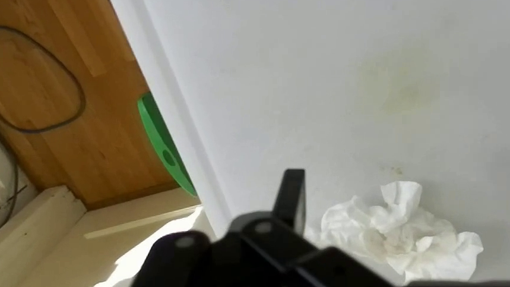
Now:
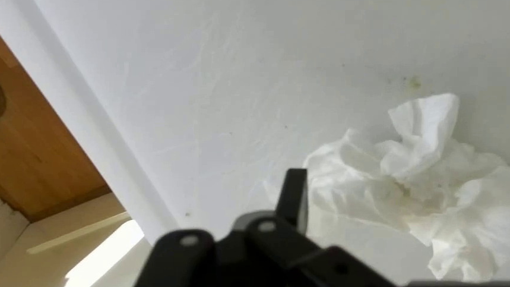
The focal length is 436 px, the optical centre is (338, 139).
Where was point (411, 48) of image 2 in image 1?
[396, 152]
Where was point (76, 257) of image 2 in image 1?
[125, 246]
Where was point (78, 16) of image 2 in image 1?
[207, 116]
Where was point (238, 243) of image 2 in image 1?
on the gripper
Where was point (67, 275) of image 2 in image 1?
[117, 261]
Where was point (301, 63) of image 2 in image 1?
[329, 153]
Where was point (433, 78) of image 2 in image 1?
[410, 170]
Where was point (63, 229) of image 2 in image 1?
[116, 220]
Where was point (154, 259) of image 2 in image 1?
on the gripper
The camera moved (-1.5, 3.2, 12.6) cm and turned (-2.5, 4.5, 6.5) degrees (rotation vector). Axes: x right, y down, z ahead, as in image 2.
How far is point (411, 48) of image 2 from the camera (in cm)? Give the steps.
In image 1: (396, 152)
Lens distortion: small
Corrected for the turn = (396, 152) rotated by (2.5, -4.5, -6.5) degrees = (362, 128)
Parallax in y = 128 - 48 = 80 px
Pixels from centre = 128 - 139 = -11 px
Depth = (focal length · move down - pixels from centre · move ahead) / parallax = (436 · 3.2 - (-11) · 12.6) / 80 = (1395.2 - (-138.6)) / 80 = 1533.8 / 80 = 19.2 cm
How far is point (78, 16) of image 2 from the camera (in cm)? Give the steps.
In image 1: (207, 116)
Lens distortion: small
Corrected for the turn = (207, 116) rotated by (2.5, -4.5, -6.5) degrees = (165, 113)
Parallax in y = 113 - 16 = 97 px
Pixels from centre = 113 - 139 = -26 px
Depth = (focal length · move down - pixels from centre · move ahead) / parallax = (436 · 3.2 - (-26) · 12.6) / 97 = (1395.2 - (-327.6)) / 97 = 1722.8 / 97 = 17.8 cm
